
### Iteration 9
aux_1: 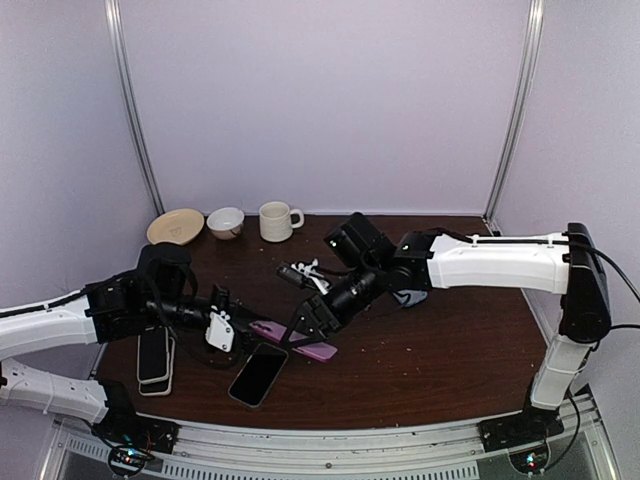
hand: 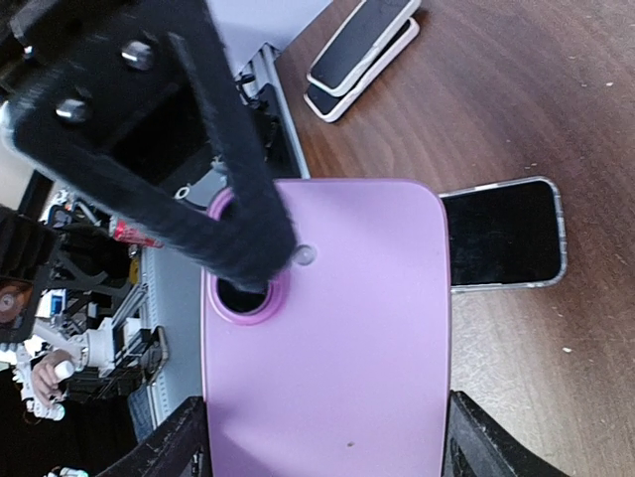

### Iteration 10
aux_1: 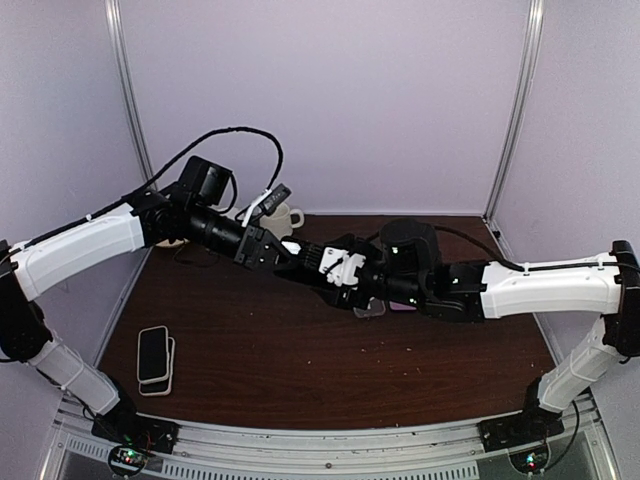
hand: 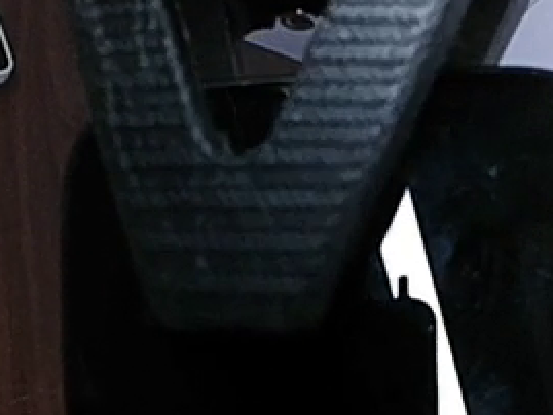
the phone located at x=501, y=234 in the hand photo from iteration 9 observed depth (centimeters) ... 21.4
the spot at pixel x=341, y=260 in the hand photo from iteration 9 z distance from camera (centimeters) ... 9.1
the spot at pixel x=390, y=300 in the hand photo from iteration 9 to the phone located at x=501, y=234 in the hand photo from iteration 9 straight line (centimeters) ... 16.6
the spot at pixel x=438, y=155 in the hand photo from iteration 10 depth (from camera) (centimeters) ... 8.0
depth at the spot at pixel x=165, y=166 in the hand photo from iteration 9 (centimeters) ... 10.4
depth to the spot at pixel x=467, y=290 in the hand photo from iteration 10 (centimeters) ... 7.8
